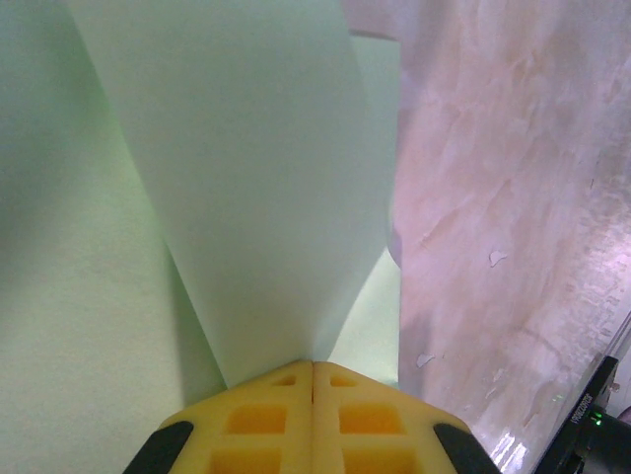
Input: dist the surface at (315, 29) to the surface at (320, 308)? Give it in inches. Round it. Write numbers in words.
Output: Two inches
Input: Where along the depth axis is the surface at (476, 99), counting from the camera? Give it in inches. Round it. Write numbers in words.
Output: Five inches
Input: Let me know the depth of the surface at (607, 143). Give it in inches. Round it. Write numbers in words.
Output: Nine inches
Input: whats closer to the camera the surface at (320, 308) or the surface at (424, 425)
Output: The surface at (424, 425)
Input: So which is further, the surface at (464, 343) or the surface at (282, 134)?
Output: The surface at (464, 343)
Input: Is the surface at (315, 29) less than 6.8 inches from the camera?
Output: Yes
Input: Using depth, how far is the surface at (464, 343) from the surface at (424, 425)? Give it in inches. Round it. Write numbers in words.
Output: Four inches
